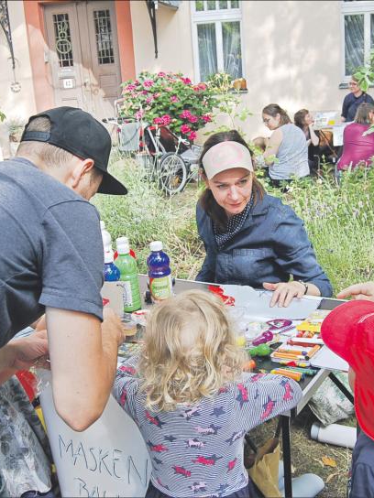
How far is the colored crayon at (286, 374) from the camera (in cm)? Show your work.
Endpoints: (271, 370), (301, 379)
Physical size ≈ 9.2 cm
Size in the image = √((301 − 271)² + (379 − 370)²) = 31 px
Focal length ≈ 630 px
Depth = focal length × physical size / size in the image = 630 × 9.2 / 31 = 187.0 cm
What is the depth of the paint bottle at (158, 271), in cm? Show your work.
Endpoints: (157, 240), (161, 300)
Physical size ≈ 23.9 cm
Size in the image = √((161 − 157)² + (300 − 240)²) = 60 px
Depth = focal length × physical size / size in the image = 630 × 23.9 / 60 = 250.9 cm
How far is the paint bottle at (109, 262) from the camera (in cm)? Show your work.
Endpoints: (111, 245), (111, 282)
Physical size ≈ 14.6 cm
Size in the image = 282 − 245 = 37 px
Depth = focal length × physical size / size in the image = 630 × 14.6 / 37 = 248.6 cm
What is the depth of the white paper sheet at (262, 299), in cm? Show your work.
Endpoints: (219, 296), (316, 311)
Physical size ≈ 37.2 cm
Size in the image = √((316 − 219)² + (311 − 296)²) = 98 px
Depth = focal length × physical size / size in the image = 630 × 37.2 / 98 = 239.1 cm
